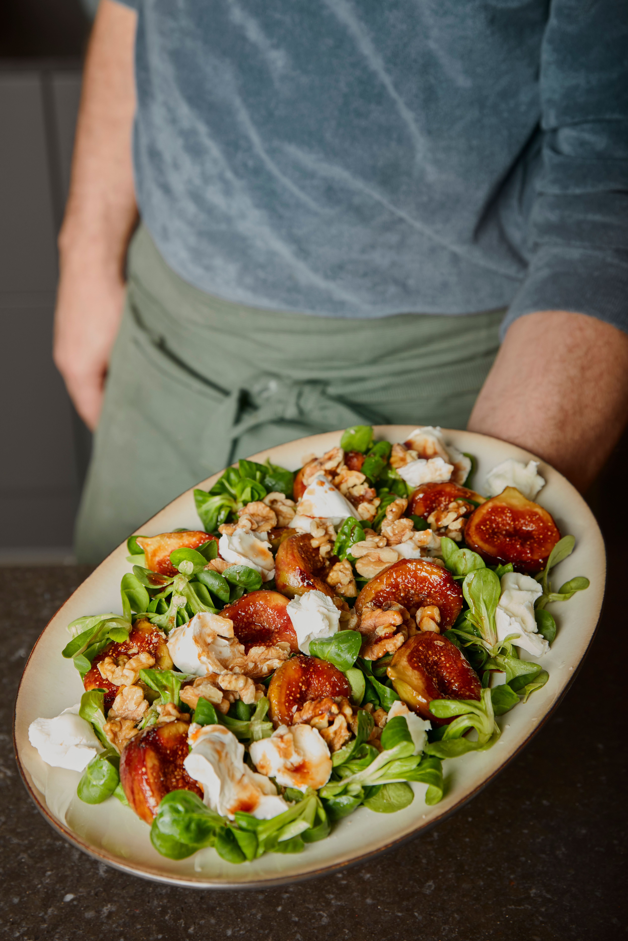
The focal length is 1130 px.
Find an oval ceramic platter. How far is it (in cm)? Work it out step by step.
Pixel: (362, 825)
Edges: (38, 802), (602, 581)
Size in pixels = √((602 - 38)² + (802 - 581)²) = 606 px
Physical size ≈ 29.4 cm
Depth = focal length · physical size / size in pixels = 1130 · 29.4 / 606 = 54.8 cm
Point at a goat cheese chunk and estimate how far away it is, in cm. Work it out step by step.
Pixel: (229, 775)
Edges: (189, 730), (269, 819)
Size in pixels = √((269 - 189)² + (819 - 730)²) = 120 px
Physical size ≈ 5.5 cm
Depth = focal length · physical size / size in pixels = 1130 · 5.5 / 120 = 51.8 cm
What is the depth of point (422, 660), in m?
0.57
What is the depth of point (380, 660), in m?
0.59
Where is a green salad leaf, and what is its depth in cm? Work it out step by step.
Pixel: (483, 603)
Edges: (478, 568), (488, 649)
Size in pixels = √((488 - 478)² + (649 - 568)²) = 82 px
Physical size ≈ 4.4 cm
Depth = focal length · physical size / size in pixels = 1130 · 4.4 / 82 = 60.6 cm
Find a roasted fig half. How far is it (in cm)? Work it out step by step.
Pixel: (414, 589)
Edges: (364, 585), (461, 593)
Size in pixels = √((461 - 364)² + (593 - 585)²) = 97 px
Physical size ≈ 5.3 cm
Depth = focal length · physical size / size in pixels = 1130 · 5.3 / 97 = 61.7 cm
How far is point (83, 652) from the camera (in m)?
0.61
